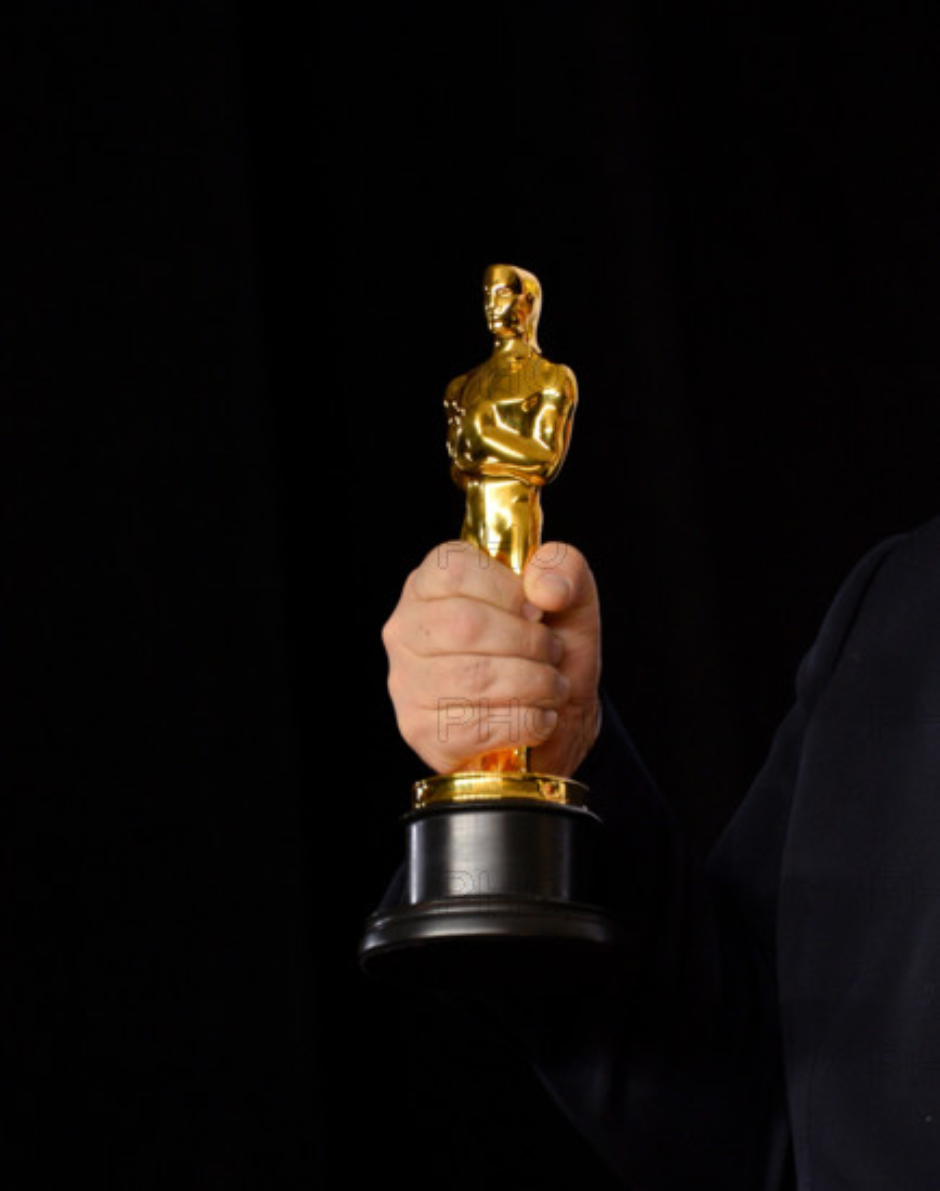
the black statuette base located at (494, 899) how wide
I need it in centimetres. Roughly is fine. Write numbers in words. -> Twelve centimetres
Figure out the length of the golden oscar statuette located at (497, 804). I need it in centimetres. Roughly is fine. Write numbers in words. -> Thirty-four centimetres
Can you tell how far the black statuette base located at (494, 899) is from the camera? I need it in centimetres. Roughly is fine. Write numbers in words. -> One hundred twenty-two centimetres
